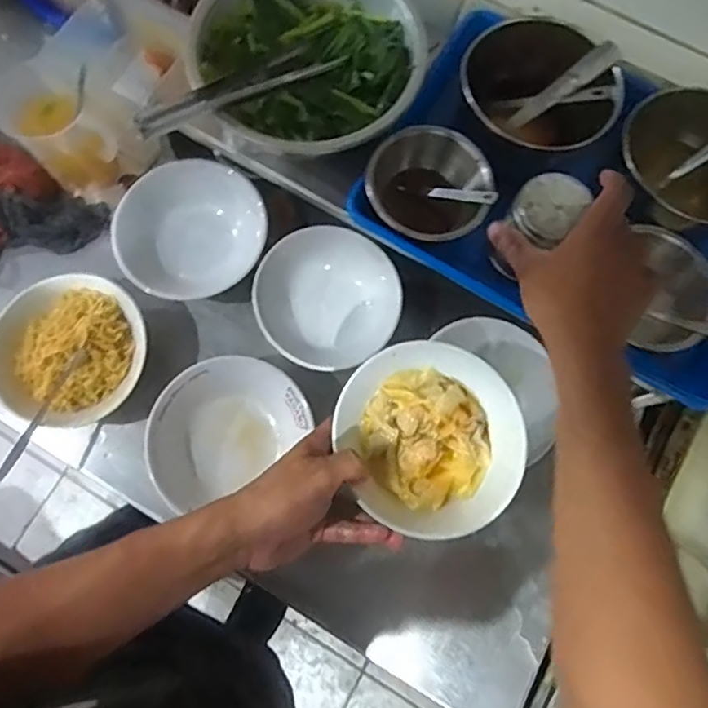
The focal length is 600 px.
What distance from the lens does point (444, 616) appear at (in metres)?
0.63

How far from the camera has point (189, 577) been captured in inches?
16.66

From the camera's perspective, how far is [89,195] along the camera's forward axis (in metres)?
0.70

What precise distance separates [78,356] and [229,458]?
18.4cm

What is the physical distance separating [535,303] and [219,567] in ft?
0.97

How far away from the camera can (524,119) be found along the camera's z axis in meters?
0.58

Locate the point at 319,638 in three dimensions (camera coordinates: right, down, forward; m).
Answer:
(-0.082, 0.647, 1.457)

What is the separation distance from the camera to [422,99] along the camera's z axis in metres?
0.61

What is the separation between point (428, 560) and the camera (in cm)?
63.8

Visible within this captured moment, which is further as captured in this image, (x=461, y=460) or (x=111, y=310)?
(x=111, y=310)

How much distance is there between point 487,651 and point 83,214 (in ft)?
2.05

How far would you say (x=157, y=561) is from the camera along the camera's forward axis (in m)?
0.40

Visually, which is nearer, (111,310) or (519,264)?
(519,264)

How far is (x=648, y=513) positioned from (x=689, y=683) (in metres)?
0.09

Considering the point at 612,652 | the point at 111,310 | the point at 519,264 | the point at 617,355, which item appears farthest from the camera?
the point at 111,310

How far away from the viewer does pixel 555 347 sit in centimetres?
44.0

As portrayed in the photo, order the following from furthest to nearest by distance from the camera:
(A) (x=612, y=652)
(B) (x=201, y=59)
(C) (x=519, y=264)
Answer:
(B) (x=201, y=59) → (C) (x=519, y=264) → (A) (x=612, y=652)

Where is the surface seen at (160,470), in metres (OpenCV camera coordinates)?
(-0.189, 0.111, 0.594)

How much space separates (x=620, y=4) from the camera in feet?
2.07

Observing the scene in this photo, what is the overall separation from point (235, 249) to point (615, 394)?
1.371ft

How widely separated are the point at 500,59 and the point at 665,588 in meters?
0.46

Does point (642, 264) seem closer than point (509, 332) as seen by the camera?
Yes

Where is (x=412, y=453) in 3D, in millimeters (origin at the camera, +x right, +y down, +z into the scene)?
(48, 81, 519)
